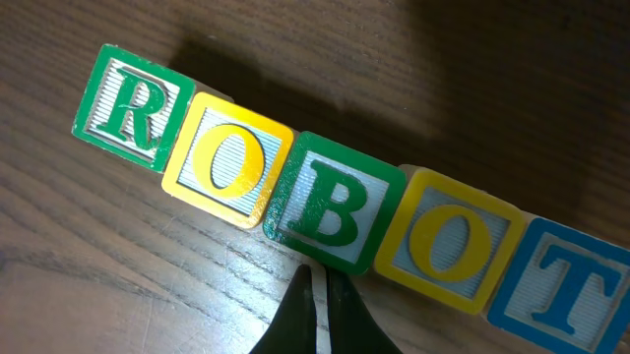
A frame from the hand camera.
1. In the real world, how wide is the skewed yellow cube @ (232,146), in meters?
It measures about 0.029 meters.
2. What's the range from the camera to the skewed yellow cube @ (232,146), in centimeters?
Roughly 8.5 centimeters from the viewpoint.
